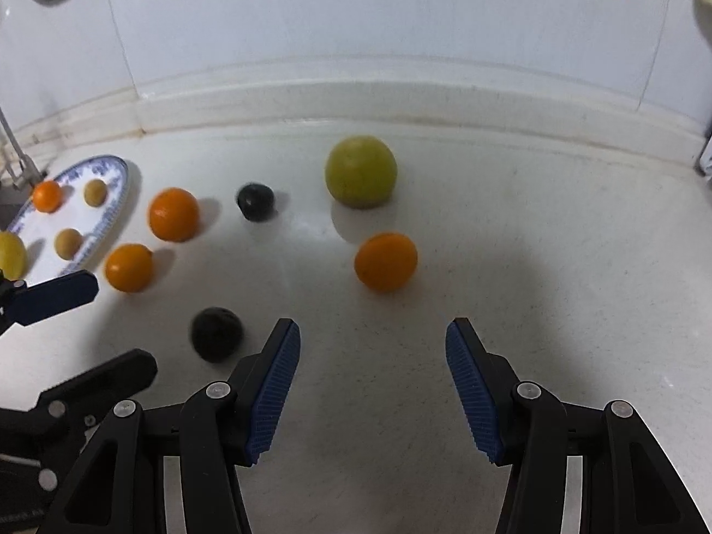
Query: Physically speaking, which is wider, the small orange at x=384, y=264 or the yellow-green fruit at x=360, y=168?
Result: the yellow-green fruit
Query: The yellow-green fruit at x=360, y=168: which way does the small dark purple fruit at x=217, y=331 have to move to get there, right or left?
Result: right
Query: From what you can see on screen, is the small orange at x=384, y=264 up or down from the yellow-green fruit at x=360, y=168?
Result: down
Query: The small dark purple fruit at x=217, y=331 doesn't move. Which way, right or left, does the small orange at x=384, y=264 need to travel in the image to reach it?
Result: left
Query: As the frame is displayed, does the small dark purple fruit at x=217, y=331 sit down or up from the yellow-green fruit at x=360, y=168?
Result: down
